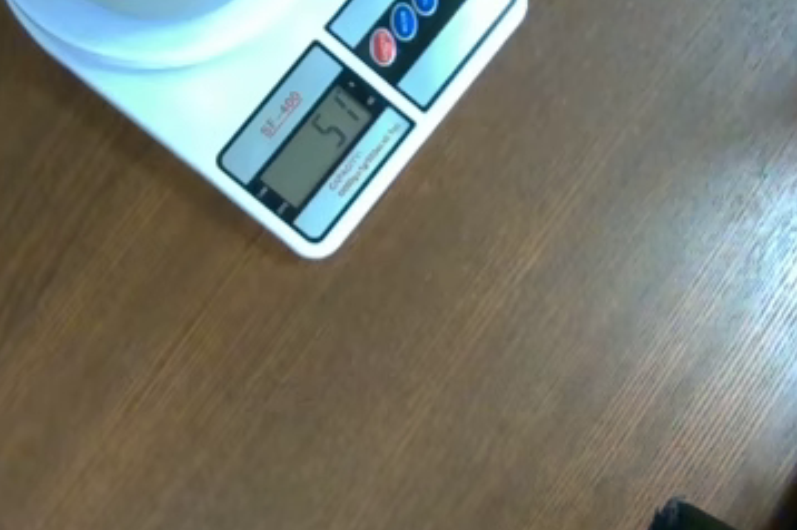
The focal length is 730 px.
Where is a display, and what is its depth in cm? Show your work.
Pixel: (332, 130)
Edge pixels: (278, 192), (356, 101)
Apparent size = sqrt((356 - 278)^2 + (192 - 101)^2) = 120 px
Physical size ≈ 5.1 cm
Depth = focal length * physical size / apparent size = 730 * 5.1 / 120 = 31.0 cm
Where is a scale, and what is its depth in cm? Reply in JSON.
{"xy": [294, 81], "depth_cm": 30.3}
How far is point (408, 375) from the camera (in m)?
0.312
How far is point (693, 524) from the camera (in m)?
0.088
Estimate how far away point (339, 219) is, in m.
0.304
